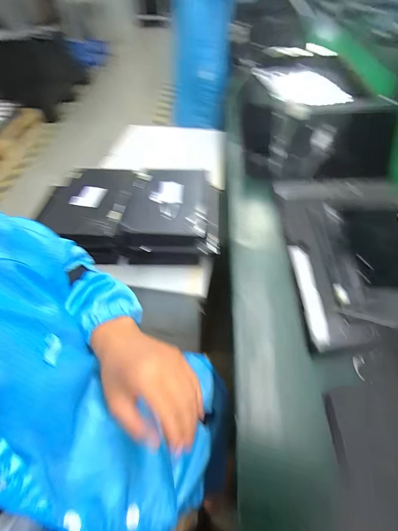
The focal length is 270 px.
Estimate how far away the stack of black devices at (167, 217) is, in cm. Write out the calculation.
Edges: (117, 232), (218, 232)
Physical size ≈ 26.0 cm
Size in the image = 218 - 117 = 101 px
Depth = focal length * physical size / size in the image = 270 * 26.0 / 101 = 69.5 cm
